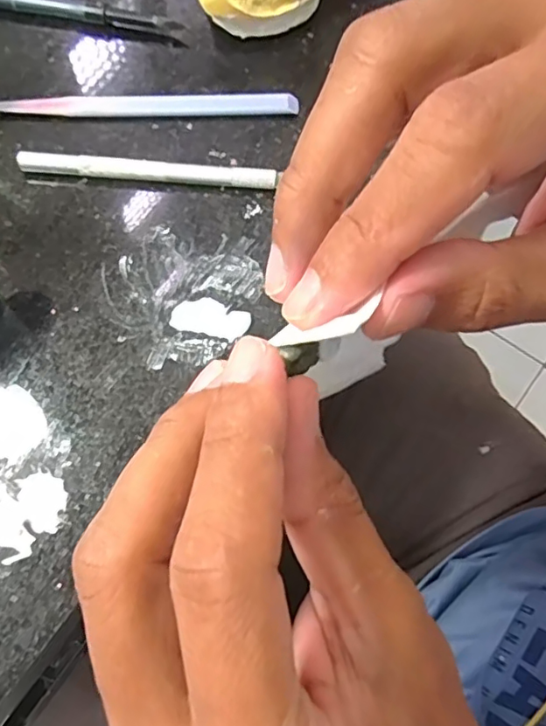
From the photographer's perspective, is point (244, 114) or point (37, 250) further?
point (244, 114)

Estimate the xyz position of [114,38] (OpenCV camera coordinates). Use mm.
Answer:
(-78, -156, 281)

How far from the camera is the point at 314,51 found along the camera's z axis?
11.22 inches

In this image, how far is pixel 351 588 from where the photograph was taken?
0.373 feet

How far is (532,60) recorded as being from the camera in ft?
0.350

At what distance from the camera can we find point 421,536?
0.452 metres

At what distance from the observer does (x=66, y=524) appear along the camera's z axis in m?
0.205

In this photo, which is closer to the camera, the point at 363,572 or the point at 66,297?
the point at 363,572

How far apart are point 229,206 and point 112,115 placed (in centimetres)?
7.3

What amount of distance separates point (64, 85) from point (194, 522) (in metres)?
0.258

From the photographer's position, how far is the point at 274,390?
10.0cm

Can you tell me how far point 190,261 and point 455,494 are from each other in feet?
1.056

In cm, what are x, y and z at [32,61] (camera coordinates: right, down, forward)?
(-11.7, -14.4, 27.5)

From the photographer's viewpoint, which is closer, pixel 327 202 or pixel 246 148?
pixel 327 202

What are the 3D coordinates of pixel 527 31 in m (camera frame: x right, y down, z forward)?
(0.048, -0.062, 0.119)

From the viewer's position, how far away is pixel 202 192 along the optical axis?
25.7cm

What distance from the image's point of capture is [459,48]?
0.117m

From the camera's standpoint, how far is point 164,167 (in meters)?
0.253

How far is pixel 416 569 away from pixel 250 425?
401 mm

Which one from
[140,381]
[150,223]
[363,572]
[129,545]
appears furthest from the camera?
[150,223]

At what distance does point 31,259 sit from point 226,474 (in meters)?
0.192

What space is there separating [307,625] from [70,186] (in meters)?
0.219

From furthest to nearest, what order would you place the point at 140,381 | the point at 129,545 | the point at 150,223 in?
the point at 150,223 → the point at 140,381 → the point at 129,545
